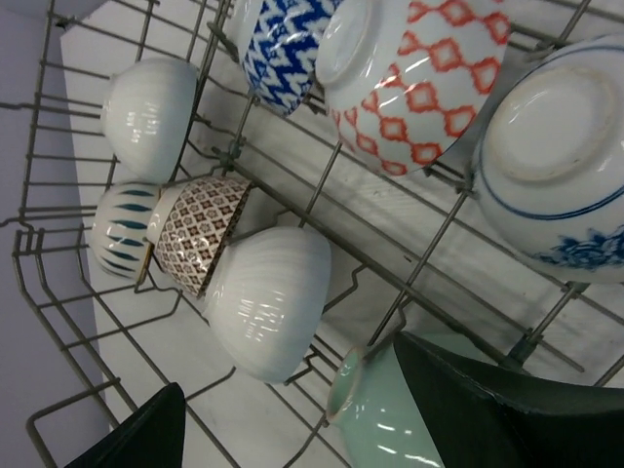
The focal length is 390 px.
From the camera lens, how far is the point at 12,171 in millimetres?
524

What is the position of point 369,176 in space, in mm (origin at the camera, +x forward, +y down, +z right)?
(337, -55, 43)

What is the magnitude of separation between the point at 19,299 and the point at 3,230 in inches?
4.12

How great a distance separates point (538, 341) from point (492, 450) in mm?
198

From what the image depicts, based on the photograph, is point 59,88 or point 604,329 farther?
point 59,88

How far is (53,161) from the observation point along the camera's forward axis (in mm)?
561

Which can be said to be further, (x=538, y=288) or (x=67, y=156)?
(x=67, y=156)

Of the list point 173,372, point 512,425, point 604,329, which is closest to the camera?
point 512,425

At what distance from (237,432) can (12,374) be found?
0.372 meters

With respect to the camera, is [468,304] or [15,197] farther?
[15,197]

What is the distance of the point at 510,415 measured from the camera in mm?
78

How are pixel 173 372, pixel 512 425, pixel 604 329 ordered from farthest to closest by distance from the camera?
pixel 173 372
pixel 604 329
pixel 512 425

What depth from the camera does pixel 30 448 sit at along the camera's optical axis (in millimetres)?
601

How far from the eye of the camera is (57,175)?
567 millimetres

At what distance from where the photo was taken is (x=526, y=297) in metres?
0.266

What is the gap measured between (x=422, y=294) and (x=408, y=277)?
0.020 m

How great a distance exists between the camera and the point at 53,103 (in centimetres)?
55.0

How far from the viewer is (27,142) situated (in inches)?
20.94

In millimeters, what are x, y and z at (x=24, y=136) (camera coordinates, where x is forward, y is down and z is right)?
(529, -144, -412)

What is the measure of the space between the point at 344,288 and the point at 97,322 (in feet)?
1.661

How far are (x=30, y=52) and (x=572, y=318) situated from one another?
2.282 ft

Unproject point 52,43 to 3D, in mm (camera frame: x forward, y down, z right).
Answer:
(540, -281, -382)

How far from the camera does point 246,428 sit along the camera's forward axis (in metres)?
0.454
